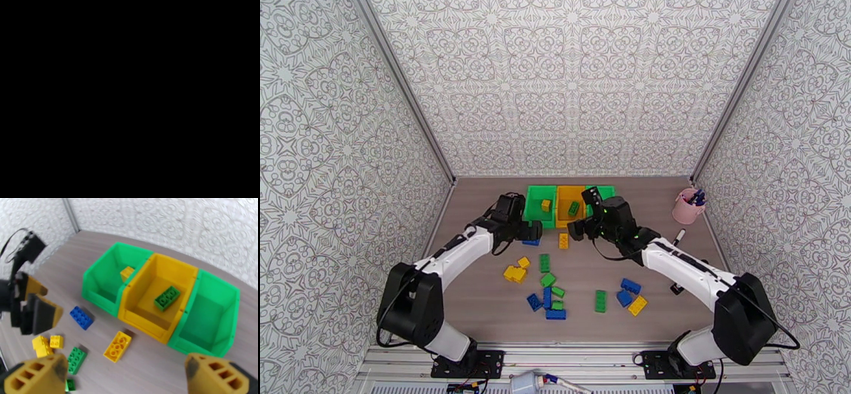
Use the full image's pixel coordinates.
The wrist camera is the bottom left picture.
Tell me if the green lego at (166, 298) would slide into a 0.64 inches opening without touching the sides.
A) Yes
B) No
B) No
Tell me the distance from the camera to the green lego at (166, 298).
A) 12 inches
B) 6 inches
A) 12 inches
